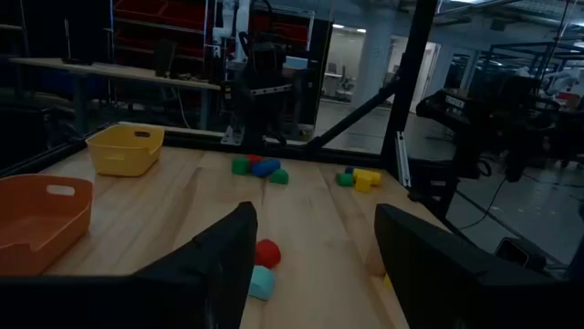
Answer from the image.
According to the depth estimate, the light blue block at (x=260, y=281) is 0.32 m from the camera.
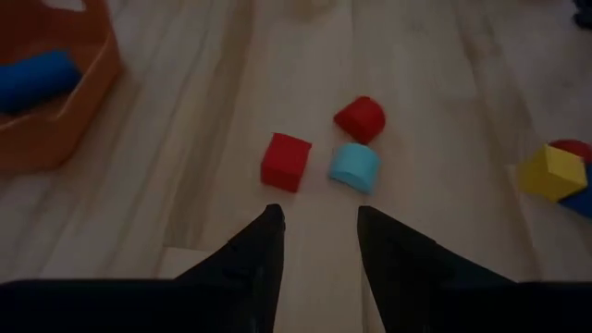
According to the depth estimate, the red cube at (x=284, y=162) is 0.21 m from the camera.
